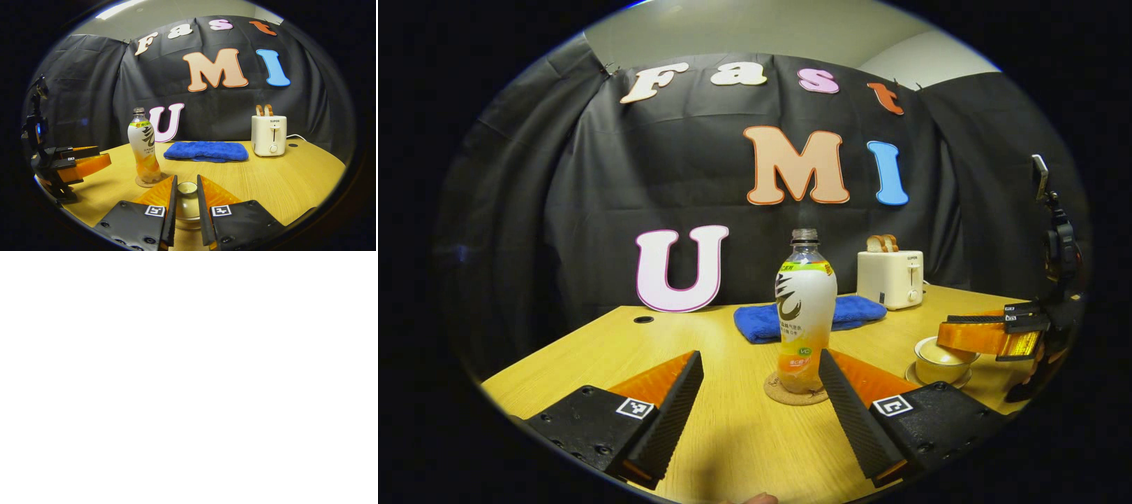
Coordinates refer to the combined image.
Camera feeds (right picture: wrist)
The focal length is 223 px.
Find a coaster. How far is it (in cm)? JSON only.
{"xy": [790, 398], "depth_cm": 21.1}
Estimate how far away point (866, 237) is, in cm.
78.9
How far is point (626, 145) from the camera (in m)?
0.648
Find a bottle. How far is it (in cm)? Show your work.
Pixel: (804, 315)
Edge pixels: (777, 313), (833, 319)
Apparent span = √((833 - 777)² + (319 - 313)²) = 56 px
Real span ≈ 5.6 cm
Depth = focal length · real span / apparent span = 223 · 5.6 / 56 = 22.3 cm
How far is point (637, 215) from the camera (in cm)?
67.4
